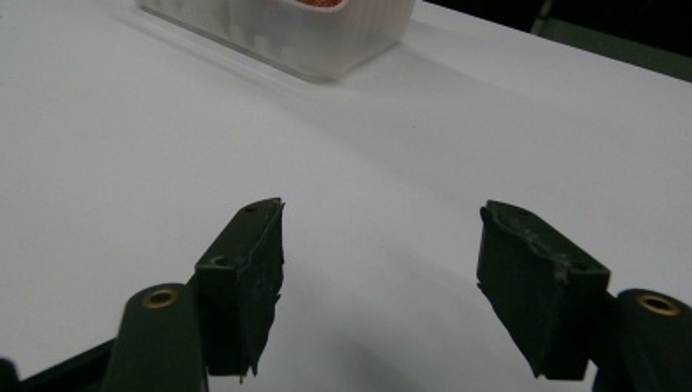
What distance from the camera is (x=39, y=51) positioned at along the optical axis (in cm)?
26.1

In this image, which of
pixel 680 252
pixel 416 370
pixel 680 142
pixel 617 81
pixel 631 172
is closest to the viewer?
pixel 416 370

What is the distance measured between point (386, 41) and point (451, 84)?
0.216ft

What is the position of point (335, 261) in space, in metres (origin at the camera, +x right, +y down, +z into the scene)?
(-0.004, 0.028, 0.160)

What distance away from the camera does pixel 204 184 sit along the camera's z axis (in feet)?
0.605

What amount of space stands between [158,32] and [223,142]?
0.156 meters

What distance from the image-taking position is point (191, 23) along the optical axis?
295 millimetres

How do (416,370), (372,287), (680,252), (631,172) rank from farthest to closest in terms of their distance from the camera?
(631,172) → (680,252) → (372,287) → (416,370)

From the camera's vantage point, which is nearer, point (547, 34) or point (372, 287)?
point (372, 287)

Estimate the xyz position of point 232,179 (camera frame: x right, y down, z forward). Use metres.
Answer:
(-0.057, -0.008, 0.189)

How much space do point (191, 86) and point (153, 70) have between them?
3.4 centimetres

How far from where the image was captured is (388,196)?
7.51 inches

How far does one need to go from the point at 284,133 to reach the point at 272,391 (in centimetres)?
14.0

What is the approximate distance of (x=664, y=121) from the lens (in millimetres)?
280

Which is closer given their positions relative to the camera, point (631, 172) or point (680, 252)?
point (680, 252)

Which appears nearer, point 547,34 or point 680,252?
point 680,252

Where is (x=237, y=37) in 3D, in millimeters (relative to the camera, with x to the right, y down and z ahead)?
(-79, -115, 275)

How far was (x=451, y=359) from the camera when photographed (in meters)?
0.134

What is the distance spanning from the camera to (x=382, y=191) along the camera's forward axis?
19.3 centimetres

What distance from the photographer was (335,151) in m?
0.213

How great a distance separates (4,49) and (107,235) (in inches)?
7.97

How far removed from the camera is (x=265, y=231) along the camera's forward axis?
8.2 cm

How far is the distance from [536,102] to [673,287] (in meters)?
0.157
